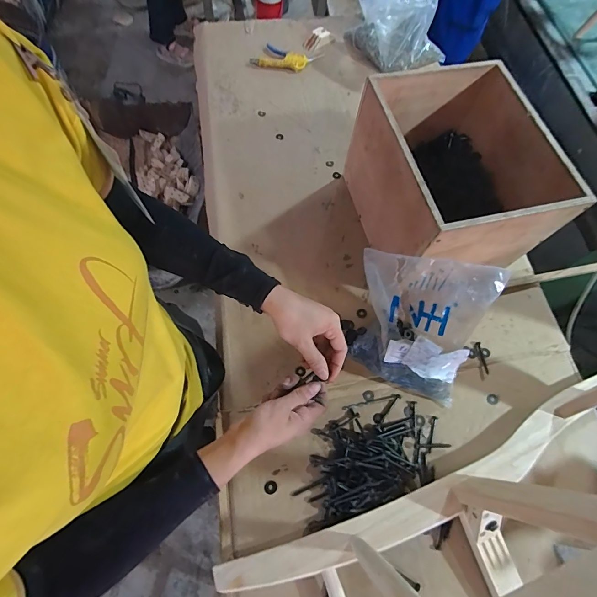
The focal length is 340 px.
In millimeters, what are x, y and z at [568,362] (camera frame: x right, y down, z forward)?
(523, 124, 658)

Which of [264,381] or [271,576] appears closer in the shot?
[271,576]

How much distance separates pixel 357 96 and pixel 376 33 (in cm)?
19.1

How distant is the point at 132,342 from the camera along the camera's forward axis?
0.274m

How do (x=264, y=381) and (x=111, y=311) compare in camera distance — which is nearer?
(x=111, y=311)

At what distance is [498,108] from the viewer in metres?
0.611

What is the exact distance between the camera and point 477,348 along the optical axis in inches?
25.62

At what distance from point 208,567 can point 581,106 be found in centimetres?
196.0

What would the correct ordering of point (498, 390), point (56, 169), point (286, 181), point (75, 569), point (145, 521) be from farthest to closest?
point (286, 181)
point (498, 390)
point (145, 521)
point (75, 569)
point (56, 169)

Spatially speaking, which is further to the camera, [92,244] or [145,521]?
[145,521]

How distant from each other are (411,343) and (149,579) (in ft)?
3.929

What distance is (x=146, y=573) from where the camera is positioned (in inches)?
43.12

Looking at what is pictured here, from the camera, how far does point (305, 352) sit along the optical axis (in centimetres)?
42.5

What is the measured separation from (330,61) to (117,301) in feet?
3.279

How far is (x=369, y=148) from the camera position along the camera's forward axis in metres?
0.639

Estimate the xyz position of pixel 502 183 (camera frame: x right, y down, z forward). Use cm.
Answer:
(41.0, -23.2, 68.2)

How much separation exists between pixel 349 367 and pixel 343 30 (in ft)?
3.300

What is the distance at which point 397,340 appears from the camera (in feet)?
1.777

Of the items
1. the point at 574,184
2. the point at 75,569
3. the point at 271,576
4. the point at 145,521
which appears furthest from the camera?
the point at 574,184

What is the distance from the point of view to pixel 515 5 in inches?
55.78

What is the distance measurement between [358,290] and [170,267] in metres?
0.378

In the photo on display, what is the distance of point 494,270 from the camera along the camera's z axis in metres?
0.503

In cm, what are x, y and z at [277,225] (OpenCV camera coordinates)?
(-4.6, -15.9, 73.4)
